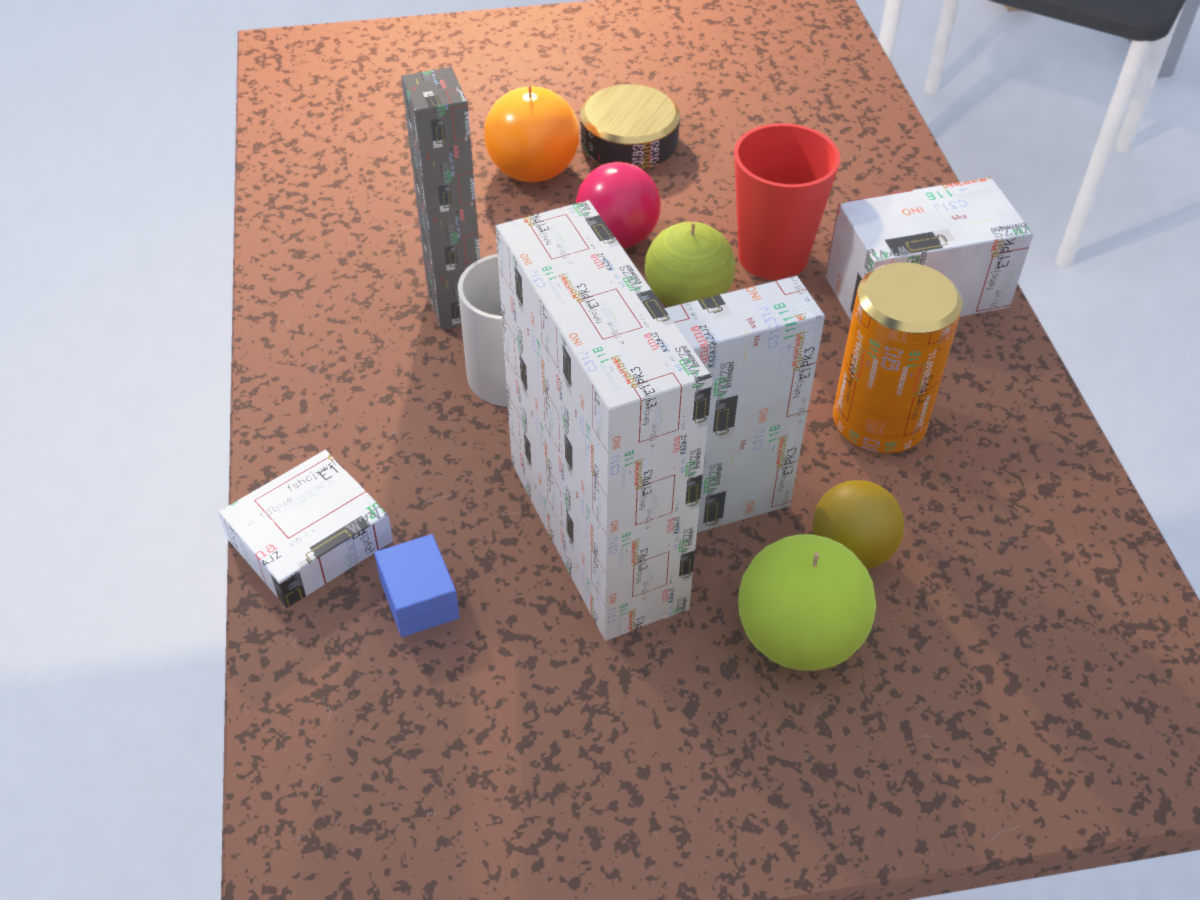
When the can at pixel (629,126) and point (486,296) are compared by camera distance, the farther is the can at pixel (629,126).
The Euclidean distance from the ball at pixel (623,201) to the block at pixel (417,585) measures 363 millimetres.
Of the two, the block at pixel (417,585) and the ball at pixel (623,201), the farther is the ball.
